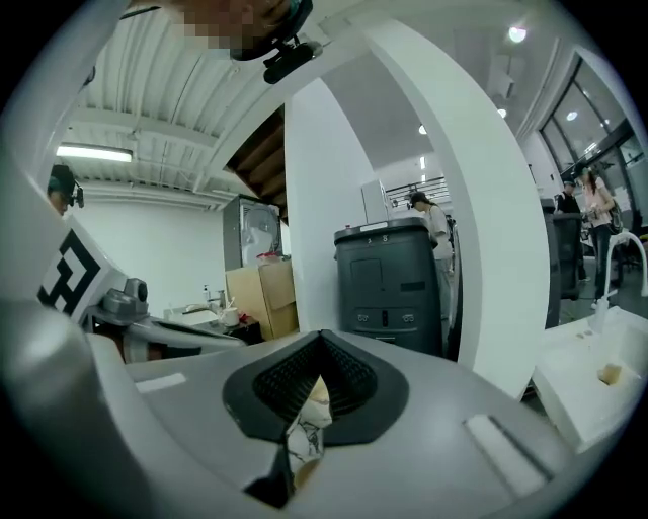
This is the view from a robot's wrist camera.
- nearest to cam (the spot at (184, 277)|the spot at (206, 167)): the spot at (206, 167)
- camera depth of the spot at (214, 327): 0.71 m
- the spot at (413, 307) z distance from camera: 0.65 m
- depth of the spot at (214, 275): 2.58 m
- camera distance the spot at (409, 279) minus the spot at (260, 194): -1.72 m
